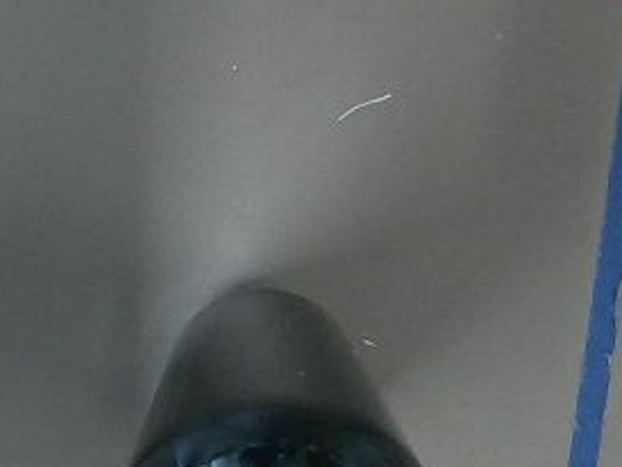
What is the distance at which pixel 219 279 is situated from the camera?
36.3 cm

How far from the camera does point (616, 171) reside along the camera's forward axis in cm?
36.0

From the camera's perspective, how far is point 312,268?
0.363 m

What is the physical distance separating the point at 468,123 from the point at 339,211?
0.167 feet

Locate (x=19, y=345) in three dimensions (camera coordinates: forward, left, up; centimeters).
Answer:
(36.6, 10.4, -4.0)

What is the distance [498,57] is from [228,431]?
196 mm

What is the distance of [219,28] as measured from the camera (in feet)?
1.162

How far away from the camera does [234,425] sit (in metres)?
0.203

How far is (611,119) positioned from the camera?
358 millimetres

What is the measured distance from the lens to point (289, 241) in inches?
14.26

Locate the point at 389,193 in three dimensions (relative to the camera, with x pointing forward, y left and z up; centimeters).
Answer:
(36.1, -2.6, 1.3)

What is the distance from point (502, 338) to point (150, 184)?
132mm

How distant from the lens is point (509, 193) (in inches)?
14.20

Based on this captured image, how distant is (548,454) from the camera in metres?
0.371

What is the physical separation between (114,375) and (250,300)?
0.060 metres

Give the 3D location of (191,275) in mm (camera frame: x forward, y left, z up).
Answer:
(363, 41, -14)

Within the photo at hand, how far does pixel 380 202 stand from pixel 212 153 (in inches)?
2.33

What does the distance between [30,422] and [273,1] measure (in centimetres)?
17.0
